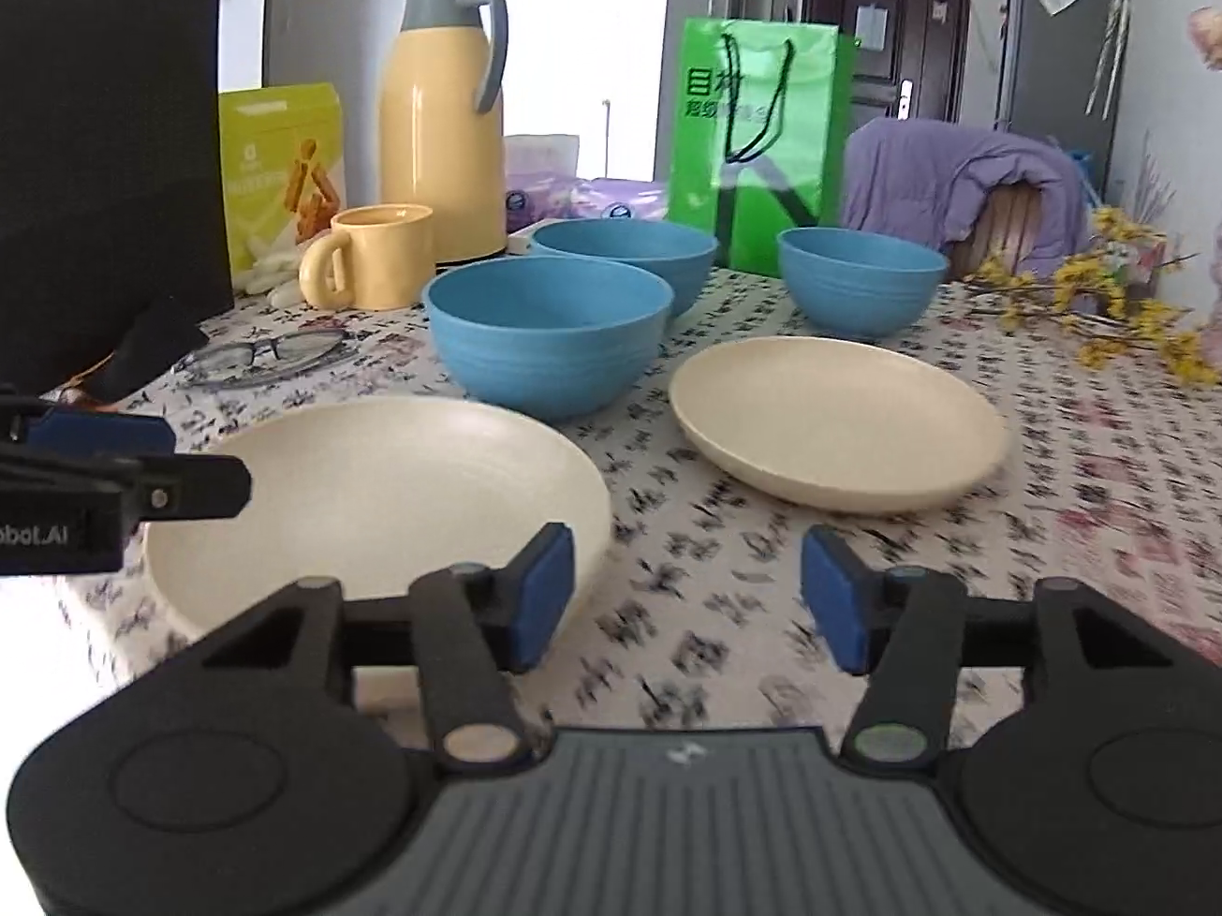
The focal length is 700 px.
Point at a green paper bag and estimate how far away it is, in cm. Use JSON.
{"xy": [762, 94], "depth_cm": 68.1}
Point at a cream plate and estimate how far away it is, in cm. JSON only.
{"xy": [819, 423], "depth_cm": 43.4}
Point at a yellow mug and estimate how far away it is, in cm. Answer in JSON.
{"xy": [372, 262], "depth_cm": 54.5}
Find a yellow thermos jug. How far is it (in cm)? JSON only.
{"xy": [440, 89], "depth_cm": 63.0}
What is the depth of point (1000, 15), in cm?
398.6
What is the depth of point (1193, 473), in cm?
39.2
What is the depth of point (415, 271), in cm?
57.3
